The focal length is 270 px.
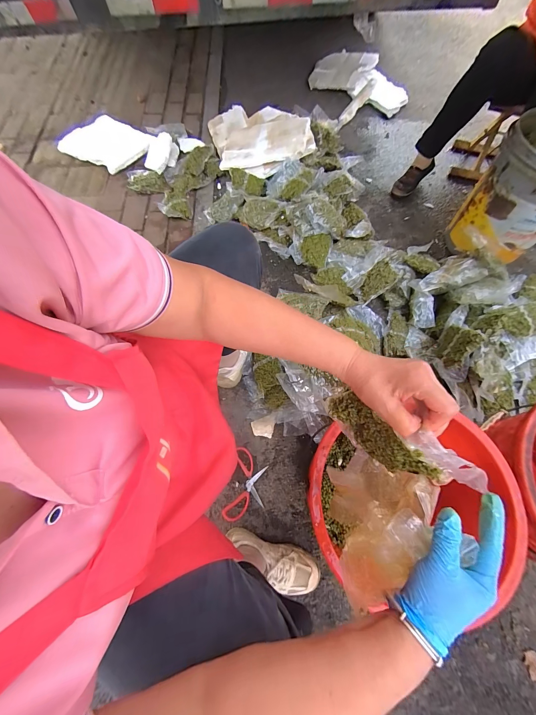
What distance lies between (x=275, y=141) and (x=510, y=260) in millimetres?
983

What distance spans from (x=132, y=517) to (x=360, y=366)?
0.856ft

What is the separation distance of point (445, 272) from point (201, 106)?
1.423 metres

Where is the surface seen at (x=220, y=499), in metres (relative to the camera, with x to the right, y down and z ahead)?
(-0.129, 0.386, 0.748)

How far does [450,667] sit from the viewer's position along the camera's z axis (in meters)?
0.634

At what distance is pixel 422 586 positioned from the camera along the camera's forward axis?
261mm

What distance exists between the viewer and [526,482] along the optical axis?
1.520 feet

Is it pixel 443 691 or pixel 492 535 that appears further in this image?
pixel 443 691

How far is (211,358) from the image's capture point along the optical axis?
537 mm

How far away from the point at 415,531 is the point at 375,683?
0.129 m

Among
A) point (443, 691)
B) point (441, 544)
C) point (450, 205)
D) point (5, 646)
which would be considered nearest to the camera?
point (5, 646)

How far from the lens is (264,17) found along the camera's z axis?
3.011ft

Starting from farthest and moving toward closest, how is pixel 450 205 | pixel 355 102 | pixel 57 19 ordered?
pixel 355 102
pixel 450 205
pixel 57 19

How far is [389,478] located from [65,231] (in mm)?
487

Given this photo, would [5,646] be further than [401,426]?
No

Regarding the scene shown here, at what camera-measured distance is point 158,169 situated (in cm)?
114.3

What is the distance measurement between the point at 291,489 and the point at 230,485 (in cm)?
16.8

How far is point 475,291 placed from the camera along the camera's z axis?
78.7cm

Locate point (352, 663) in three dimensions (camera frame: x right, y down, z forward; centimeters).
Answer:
(7.4, 26.8, 24.0)

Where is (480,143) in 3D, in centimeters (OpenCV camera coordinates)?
(97.3, -98.0, 125.7)

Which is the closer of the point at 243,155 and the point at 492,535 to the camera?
the point at 492,535

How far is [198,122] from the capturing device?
1.359 meters

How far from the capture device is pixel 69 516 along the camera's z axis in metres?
0.201
